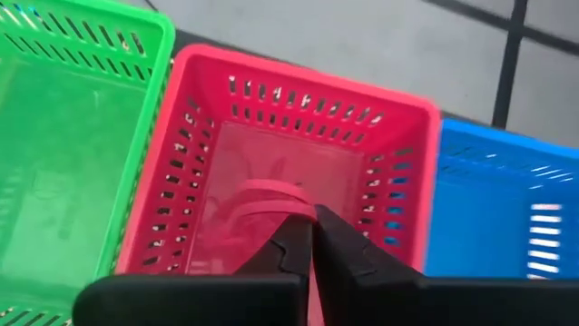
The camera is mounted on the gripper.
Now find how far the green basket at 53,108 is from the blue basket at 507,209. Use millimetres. 286
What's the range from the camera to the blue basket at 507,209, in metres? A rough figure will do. 0.20
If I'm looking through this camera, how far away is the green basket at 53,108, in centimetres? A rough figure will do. 16
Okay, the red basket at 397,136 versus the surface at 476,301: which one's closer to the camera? surface at 476,301
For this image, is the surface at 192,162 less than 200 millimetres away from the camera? yes
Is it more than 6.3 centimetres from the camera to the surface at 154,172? yes
